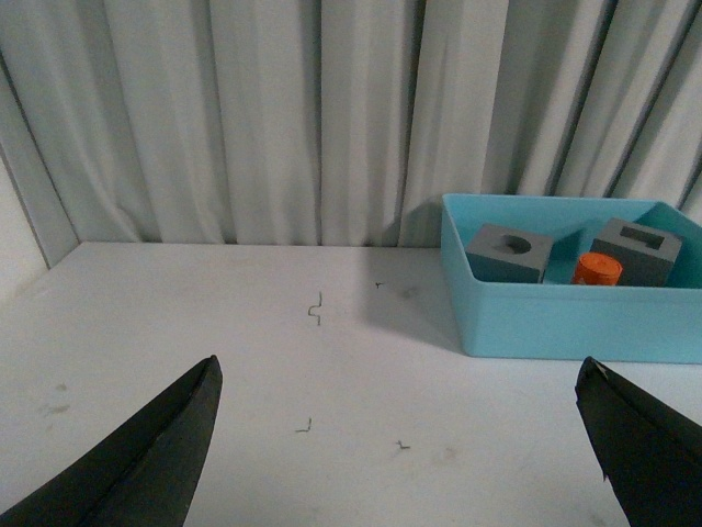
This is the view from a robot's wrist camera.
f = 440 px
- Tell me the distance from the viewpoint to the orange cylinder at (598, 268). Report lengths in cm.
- That's 49.6 centimeters.
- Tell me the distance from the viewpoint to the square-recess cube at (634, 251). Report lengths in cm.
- That's 51.9 centimeters.
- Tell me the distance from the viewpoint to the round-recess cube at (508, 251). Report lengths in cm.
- That's 52.7 centimeters.
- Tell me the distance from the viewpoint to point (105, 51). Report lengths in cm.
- That's 53.8 centimeters.
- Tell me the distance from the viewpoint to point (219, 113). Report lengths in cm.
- That's 57.8 centimeters.
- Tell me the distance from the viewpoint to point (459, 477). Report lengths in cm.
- That's 36.2 centimeters.
